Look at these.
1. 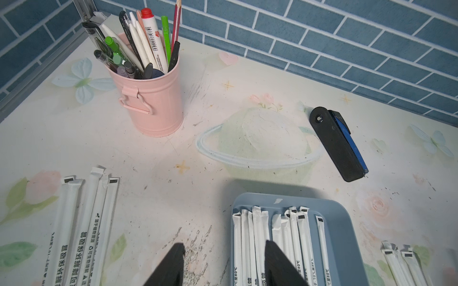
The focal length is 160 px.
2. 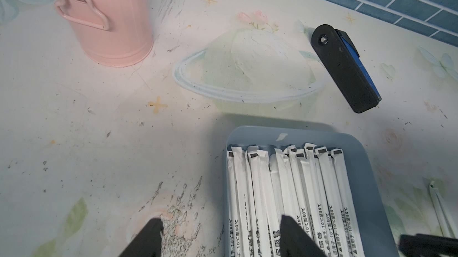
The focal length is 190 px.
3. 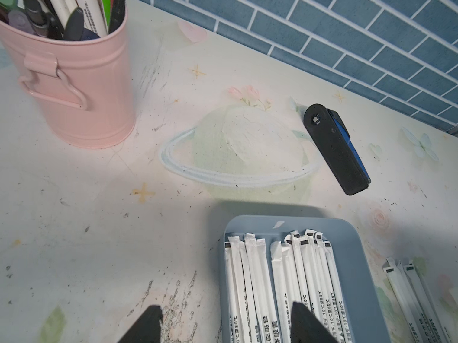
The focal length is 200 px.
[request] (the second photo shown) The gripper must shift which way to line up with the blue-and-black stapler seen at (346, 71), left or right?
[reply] With respect to the fingers, the blue-and-black stapler seen at (346, 71) is located on the right.
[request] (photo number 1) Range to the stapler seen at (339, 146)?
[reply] The distance between the lens and the stapler seen at (339, 146) is 32.5 cm.
